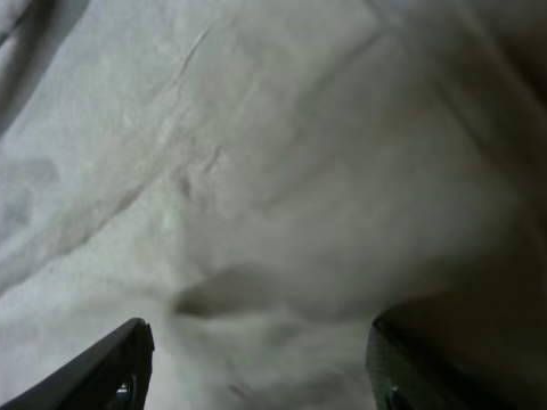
What's the range from the camera to the spot at (532, 220), in inches? -> 3.3
depth from camera for the spot at (516, 161)
Use inches. -> 3.3
What depth does the camera see the spot at (482, 95) at, in inches? -> 3.3
What's the camera's distance to the spot at (544, 60), in inches? -> 3.1
What's the z-distance of the spot at (505, 49) from the camera, in inches? -> 3.2
